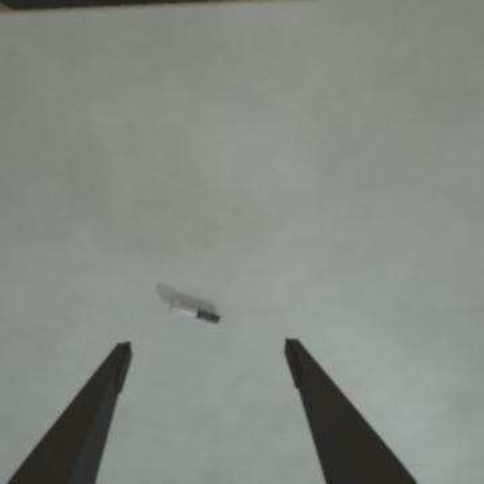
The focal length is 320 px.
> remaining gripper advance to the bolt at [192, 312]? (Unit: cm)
around 10 cm
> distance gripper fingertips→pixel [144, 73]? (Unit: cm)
around 17 cm
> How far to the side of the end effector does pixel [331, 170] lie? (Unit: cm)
right 9 cm
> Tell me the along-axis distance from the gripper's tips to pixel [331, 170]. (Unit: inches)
around 4 in
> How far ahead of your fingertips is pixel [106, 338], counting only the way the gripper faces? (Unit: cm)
around 11 cm
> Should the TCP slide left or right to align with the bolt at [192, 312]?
left
